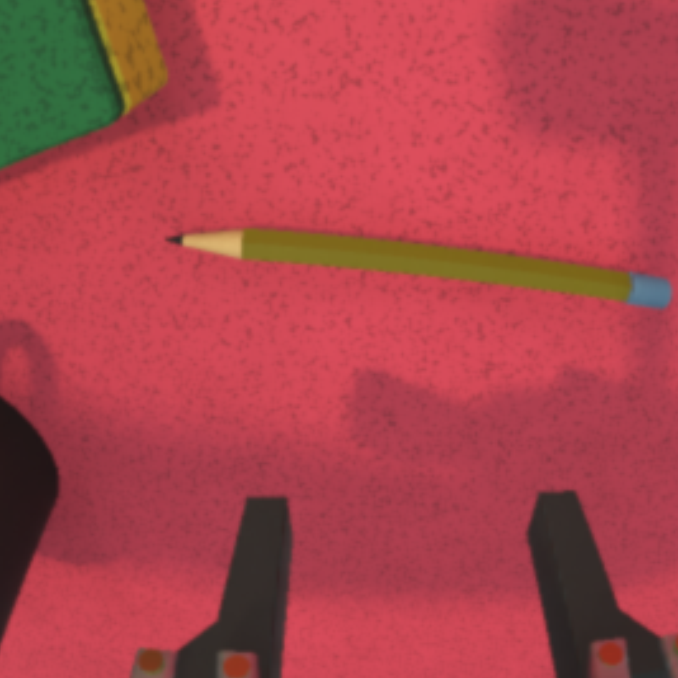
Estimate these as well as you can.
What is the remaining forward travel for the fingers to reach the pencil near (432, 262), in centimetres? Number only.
5.4
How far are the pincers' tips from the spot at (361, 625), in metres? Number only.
0.171
